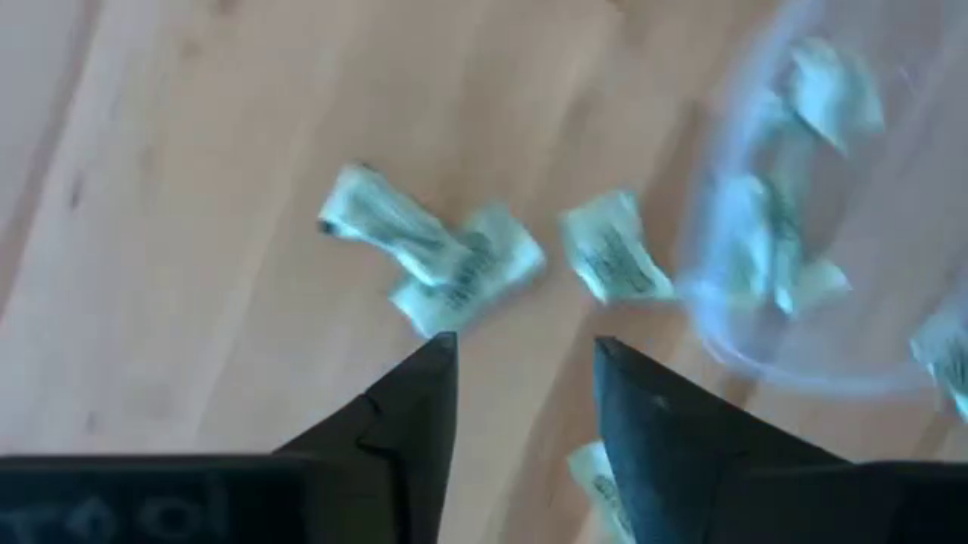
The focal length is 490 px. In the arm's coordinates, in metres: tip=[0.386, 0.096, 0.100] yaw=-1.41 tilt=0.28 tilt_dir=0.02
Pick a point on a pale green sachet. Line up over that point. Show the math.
Pale green sachet: pixel (502, 263)
Going straight down, the gripper lands at: (503, 303)
Error right in the image ≈ 0.000 m
Error up in the image ≈ 0.017 m
Image right, in the arm's axes = (cos(yaw), sin(yaw)) = (cos(-1.41), sin(-1.41)) = (0.160, -0.987)
Image up, in the arm's axes = (-sin(yaw), cos(yaw)) = (0.987, 0.160)
Move = error right × image right + error up × image up = 0.000 × (0.160, -0.987) + 0.017 × (0.987, 0.160) = (0.017, 0.003) m
Goal = tip + move = (0.386, 0.096) + (0.017, 0.003) = (0.403, 0.099) m
Distance to move = √(0.017² + 0.003²) = 0.017 m
Lined up before moving (within 0.02 m)? 0.017 < 0.02, so yes
